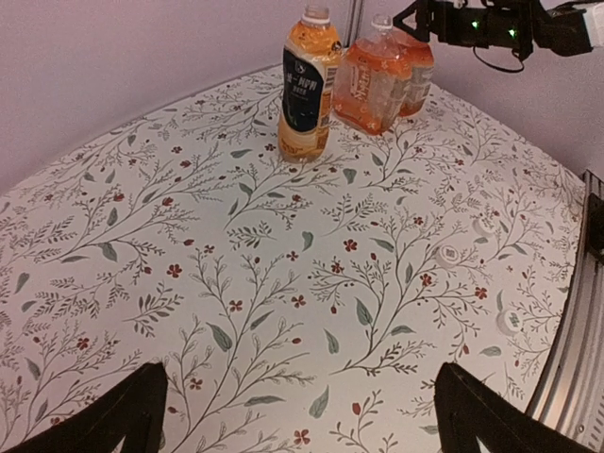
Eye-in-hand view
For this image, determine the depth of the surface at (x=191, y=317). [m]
I'd say 0.293 metres.

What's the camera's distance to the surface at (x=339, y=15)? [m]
The surface at (x=339, y=15) sits about 0.759 metres away.

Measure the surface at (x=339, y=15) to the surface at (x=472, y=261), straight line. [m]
approx 0.744 metres

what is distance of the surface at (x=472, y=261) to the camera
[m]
Depth: 0.360 metres.

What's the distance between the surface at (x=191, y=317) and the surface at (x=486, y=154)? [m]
Around 0.554 metres, point to point.

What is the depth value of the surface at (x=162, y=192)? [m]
Its depth is about 0.397 metres.

